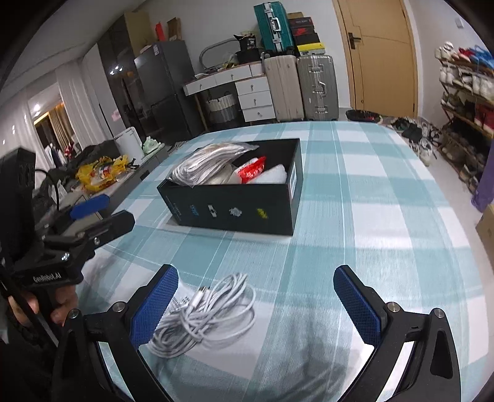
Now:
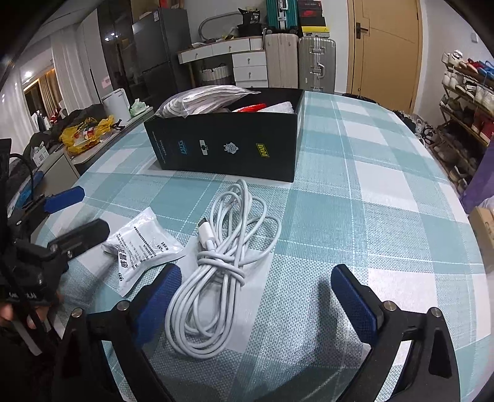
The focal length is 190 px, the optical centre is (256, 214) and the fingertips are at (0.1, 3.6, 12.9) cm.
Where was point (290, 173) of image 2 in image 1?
[289, 230]
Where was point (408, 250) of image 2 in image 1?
[397, 290]
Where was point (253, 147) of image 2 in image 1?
[254, 211]
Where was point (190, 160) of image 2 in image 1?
[202, 220]
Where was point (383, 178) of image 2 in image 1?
[378, 218]
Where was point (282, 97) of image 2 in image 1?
[277, 153]
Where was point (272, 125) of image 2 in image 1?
[267, 195]
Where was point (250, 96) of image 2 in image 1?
[250, 152]
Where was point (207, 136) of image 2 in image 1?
[213, 202]
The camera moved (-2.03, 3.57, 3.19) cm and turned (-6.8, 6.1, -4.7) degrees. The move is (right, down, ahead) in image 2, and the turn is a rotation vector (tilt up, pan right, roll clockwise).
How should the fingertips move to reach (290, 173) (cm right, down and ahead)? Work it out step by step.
Match in image 1: (289, 230)
Lens distortion: small
Without the rotation = (289, 230) rotated by (6.8, -6.1, 4.7) degrees = (268, 209)
Shift in y = 209 − 173 = 36 px
Pixels from centre = 209 − 214 = -5 px
Depth = (focal length × move down − pixels from centre × move ahead) ÷ shift = (190 × 3.57 − (-5) × 3.19) ÷ 36 = (678.3 − (-15.95)) ÷ 36 = 694.25 ÷ 36 = 19.3 cm
Right of the camera ≈ 3.6 cm
Down from the camera ≈ -4.2 cm
Offset = (right, down, depth) − fingertips = (3.6, -4.2, 19.3) − (0.1, 3.6, 12.9) = (3.5, -7.8, 6.4) cm
Between the fingers? no
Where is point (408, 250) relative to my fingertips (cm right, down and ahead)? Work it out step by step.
Match in image 1: (397, 290)
Lens distortion: too large to triangulate
Estimated depth ≈ 12.8 cm
Right of the camera ≈ 13.7 cm
Down from the camera ≈ 3.3 cm
Offset = (right, down, depth) − fingertips = (13.7, 3.3, 12.8) − (0.1, 3.6, 12.9) = (13.6, -0.3, -0.1) cm
Between the fingers? no
